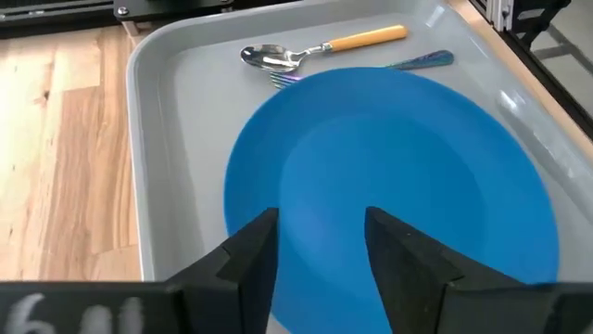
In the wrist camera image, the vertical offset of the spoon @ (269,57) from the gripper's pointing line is 6 centimetres up.
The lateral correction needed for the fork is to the right.
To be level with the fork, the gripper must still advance 25 centimetres.
